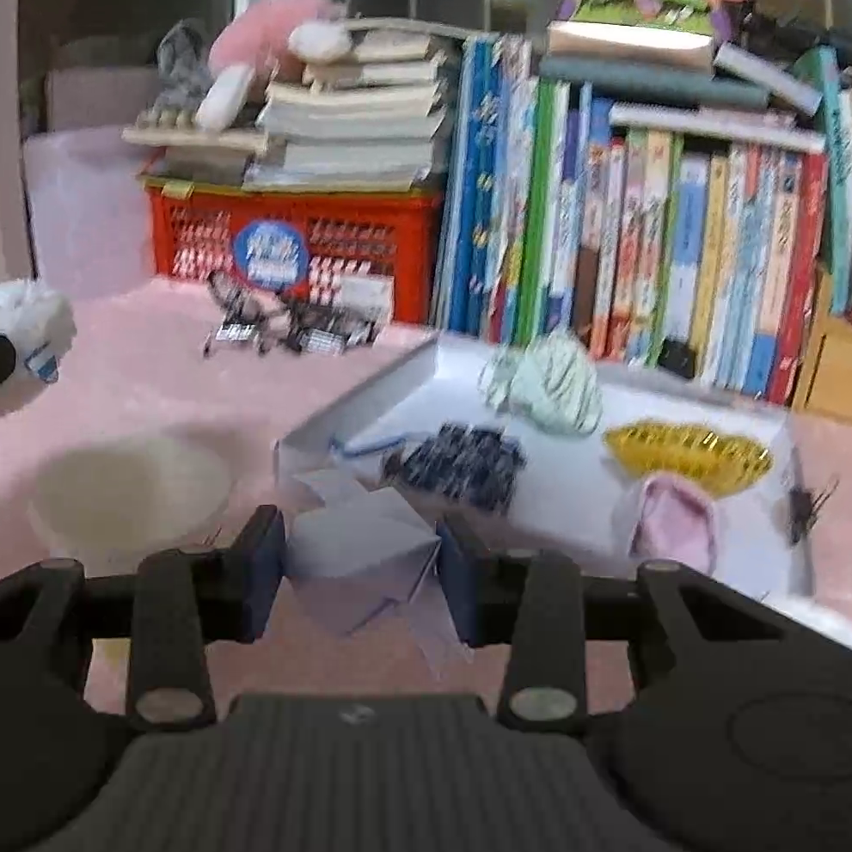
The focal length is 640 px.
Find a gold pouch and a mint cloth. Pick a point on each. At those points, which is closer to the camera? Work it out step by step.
Gold pouch: at (689, 451), depth ~ 30.5 cm
Mint cloth: at (548, 379), depth ~ 43.8 cm
Compare the depths: 30.5 < 43.8
Answer: gold pouch
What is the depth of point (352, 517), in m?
0.13
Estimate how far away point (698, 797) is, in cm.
4.0
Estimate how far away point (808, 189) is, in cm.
43.6
